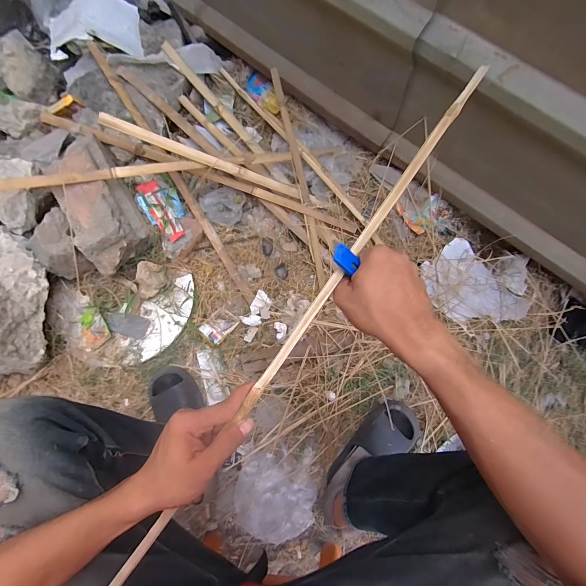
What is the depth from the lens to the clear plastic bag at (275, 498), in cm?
71.9
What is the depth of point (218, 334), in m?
0.829
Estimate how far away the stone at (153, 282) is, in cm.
82.5
